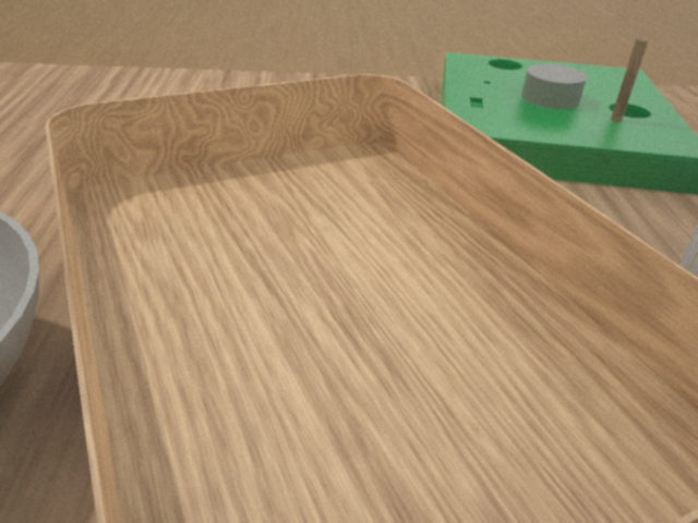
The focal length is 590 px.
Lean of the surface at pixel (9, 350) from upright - 15°
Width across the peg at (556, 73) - 4.5 cm
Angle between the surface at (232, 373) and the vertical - 90°
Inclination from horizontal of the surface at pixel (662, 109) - 0°
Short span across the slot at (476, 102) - 1.0 cm
